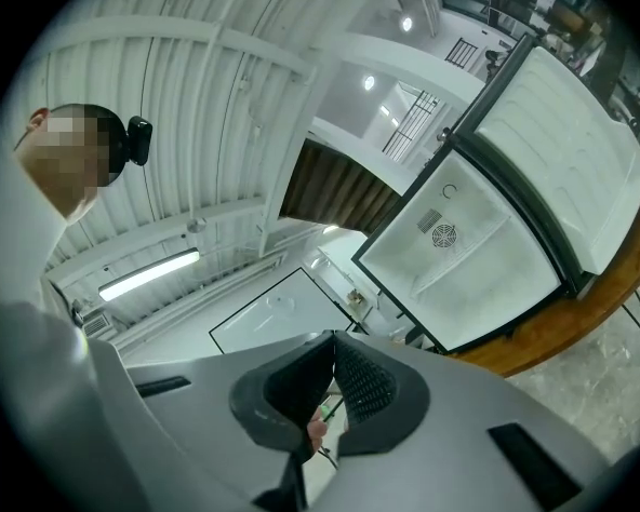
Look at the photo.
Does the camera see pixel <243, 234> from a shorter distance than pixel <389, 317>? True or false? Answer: True.
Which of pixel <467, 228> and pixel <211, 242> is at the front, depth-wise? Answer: Pixel <467, 228>.
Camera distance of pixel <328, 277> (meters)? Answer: Approximately 3.73 m.
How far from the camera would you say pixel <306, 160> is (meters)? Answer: Approximately 2.05 m.
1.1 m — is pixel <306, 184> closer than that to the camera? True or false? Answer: False.
